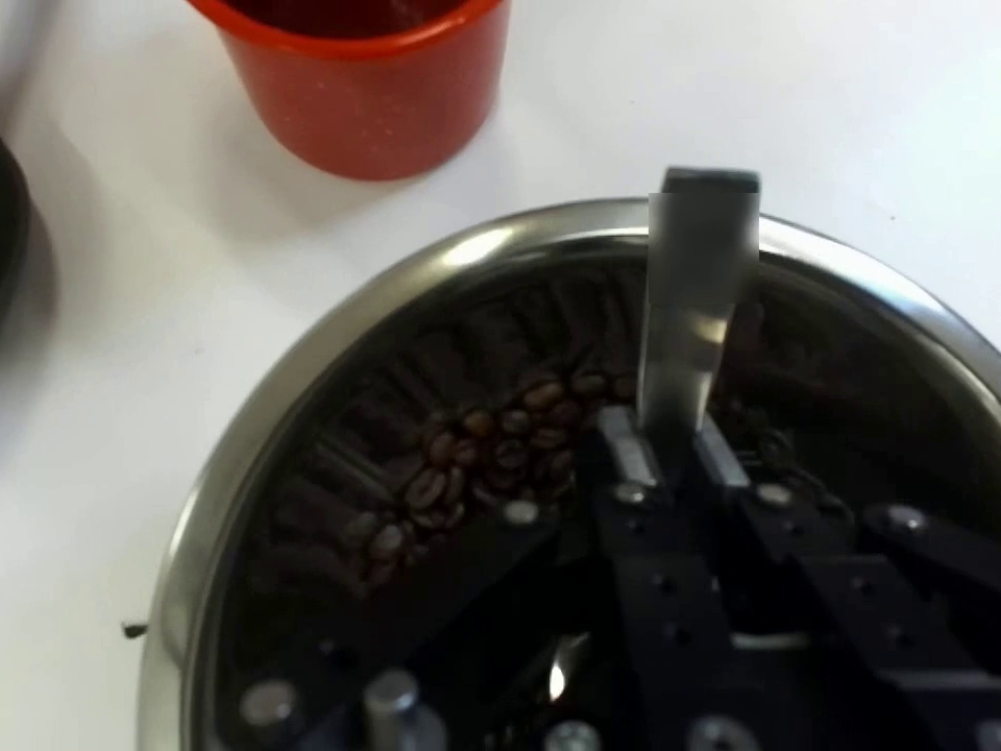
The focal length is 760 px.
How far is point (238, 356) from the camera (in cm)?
23.4
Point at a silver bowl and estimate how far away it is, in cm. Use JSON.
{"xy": [472, 248], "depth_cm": 17.5}
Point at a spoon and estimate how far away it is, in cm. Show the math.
Pixel: (687, 334)
Opposite edges: (691, 432), (707, 168)
Size in the image = √((707 − 691)² + (432 − 168)²) = 264 px
Actual size ≈ 5.1 cm
Distance from the camera = focal length × actual size ÷ size in the image = 760 × 5.1 ÷ 264 = 14.7 cm
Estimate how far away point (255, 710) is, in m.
0.080
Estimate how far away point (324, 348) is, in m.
0.171
